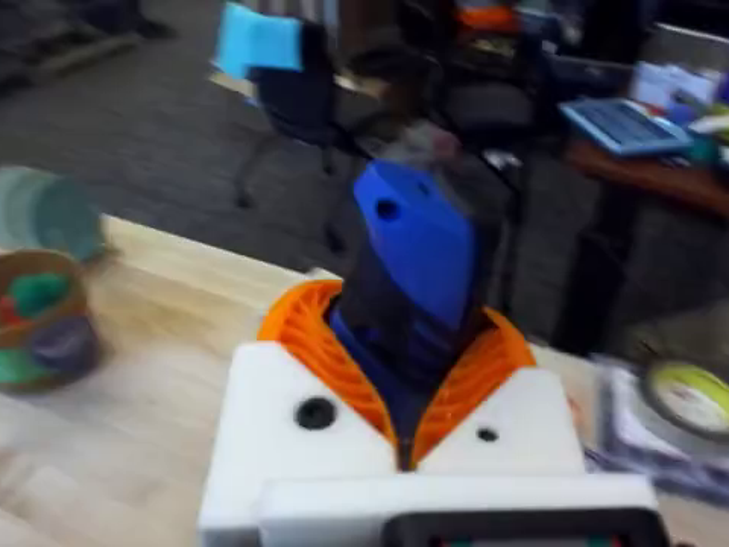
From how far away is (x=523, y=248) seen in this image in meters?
2.42

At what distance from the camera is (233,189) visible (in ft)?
9.16

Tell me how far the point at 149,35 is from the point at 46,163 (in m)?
2.47

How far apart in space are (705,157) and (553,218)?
4.341 ft

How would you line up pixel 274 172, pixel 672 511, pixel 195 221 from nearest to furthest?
pixel 672 511 → pixel 195 221 → pixel 274 172

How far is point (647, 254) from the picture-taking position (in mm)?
2356

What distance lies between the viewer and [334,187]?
9.272ft

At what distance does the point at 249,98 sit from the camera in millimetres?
3484

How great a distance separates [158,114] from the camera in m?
3.53

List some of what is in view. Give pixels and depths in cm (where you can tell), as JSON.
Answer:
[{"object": "blue screwdriver", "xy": [413, 259]}, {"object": "bucket", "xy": [18, 325], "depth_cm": 54.4}]

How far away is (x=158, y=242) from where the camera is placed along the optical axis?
2.734 feet

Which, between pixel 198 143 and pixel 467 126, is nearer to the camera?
pixel 467 126

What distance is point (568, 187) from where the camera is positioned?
2902 mm

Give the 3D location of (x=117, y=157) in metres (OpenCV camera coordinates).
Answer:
(-1.316, -0.623, 3.046)

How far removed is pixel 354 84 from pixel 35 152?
173.7 cm

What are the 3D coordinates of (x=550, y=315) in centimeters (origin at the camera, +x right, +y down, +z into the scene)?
(70.2, 15.8, 206.2)

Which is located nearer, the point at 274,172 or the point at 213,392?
the point at 213,392

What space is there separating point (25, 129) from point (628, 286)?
10.858 ft
